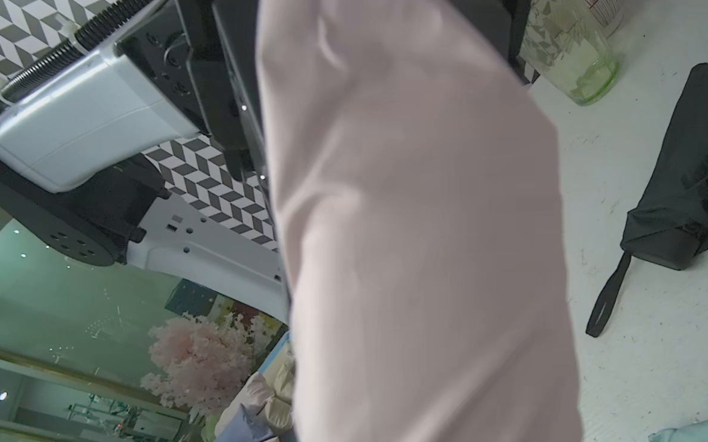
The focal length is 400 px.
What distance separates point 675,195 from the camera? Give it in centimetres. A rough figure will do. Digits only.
28
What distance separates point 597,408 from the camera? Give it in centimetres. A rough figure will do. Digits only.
27
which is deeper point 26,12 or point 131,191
point 26,12
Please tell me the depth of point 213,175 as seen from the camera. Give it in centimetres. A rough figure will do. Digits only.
71
